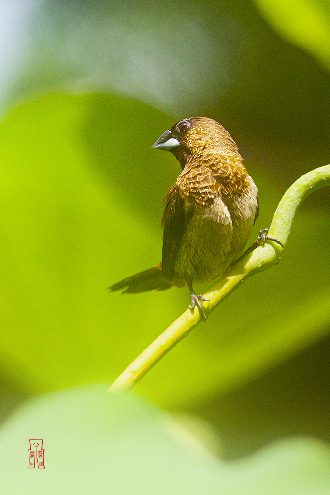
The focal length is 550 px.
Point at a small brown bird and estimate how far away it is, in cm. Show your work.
Position in the image: (200, 210)
Edges: (190, 307), (220, 124)
Apparent size = √((220 - 190)² + (307 - 124)²) = 185 px
Real size ≈ 8.2 cm
Depth = focal length × real size / apparent size = 550 × 8.2 / 185 = 24.4 cm
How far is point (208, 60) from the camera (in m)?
0.258
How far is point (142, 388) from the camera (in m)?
0.242
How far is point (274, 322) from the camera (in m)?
0.254
